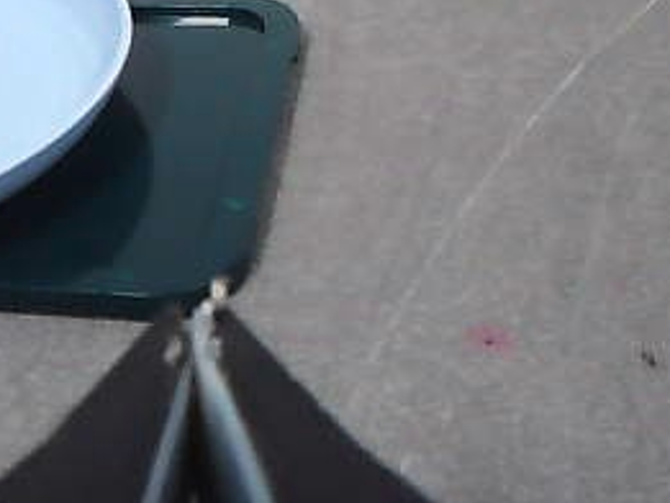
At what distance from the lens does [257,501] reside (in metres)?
0.092

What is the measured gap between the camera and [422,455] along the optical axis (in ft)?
0.892

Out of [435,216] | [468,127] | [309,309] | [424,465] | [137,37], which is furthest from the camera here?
[137,37]

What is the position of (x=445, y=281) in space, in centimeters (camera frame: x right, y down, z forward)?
(2.9, 0.7, 31.5)

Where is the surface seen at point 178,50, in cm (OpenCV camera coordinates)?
(-5.4, -7.0, 39.8)

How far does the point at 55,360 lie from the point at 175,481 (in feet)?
0.633

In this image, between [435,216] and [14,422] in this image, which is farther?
[435,216]

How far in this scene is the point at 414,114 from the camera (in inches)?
14.73

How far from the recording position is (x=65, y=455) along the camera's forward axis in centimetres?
9.4

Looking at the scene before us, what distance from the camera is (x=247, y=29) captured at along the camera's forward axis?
0.409 metres

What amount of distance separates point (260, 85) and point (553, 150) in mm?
94

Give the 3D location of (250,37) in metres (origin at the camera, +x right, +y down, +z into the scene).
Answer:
(-0.029, -0.076, 0.405)

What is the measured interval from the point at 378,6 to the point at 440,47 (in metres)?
0.037

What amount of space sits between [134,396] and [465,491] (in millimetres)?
170

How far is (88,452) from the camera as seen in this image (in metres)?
0.095

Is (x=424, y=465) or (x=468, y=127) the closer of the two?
(x=424, y=465)

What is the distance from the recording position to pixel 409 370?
29.1 centimetres

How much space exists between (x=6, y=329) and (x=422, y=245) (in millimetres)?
115

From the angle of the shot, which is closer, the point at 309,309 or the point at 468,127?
the point at 309,309

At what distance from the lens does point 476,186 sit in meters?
0.346

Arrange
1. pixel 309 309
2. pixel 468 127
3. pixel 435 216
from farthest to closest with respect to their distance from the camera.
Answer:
pixel 468 127
pixel 435 216
pixel 309 309

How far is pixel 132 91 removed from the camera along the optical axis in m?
0.378

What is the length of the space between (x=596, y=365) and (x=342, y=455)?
0.671 ft
